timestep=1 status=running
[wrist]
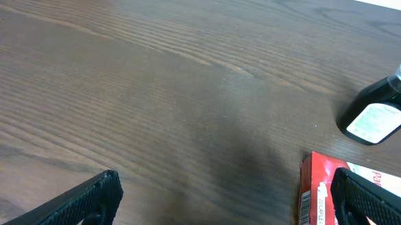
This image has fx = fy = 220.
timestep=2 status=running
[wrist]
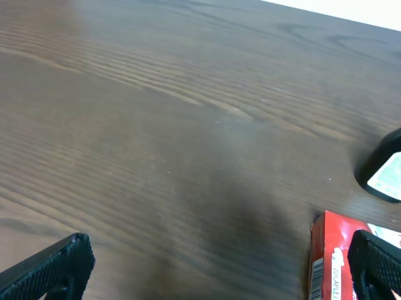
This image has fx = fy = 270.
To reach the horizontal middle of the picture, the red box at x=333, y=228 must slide left.
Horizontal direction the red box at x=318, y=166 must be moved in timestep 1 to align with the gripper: left.
